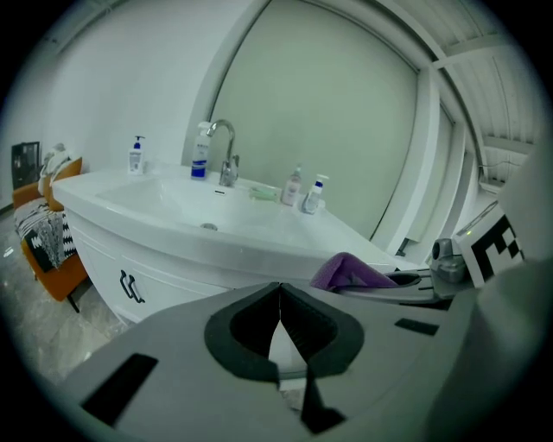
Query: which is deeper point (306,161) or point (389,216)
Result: point (389,216)
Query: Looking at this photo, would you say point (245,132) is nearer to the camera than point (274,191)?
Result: no
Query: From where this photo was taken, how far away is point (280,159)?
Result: 29.7 inches
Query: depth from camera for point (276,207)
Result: 20.9 inches
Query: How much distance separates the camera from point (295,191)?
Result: 22.2 inches
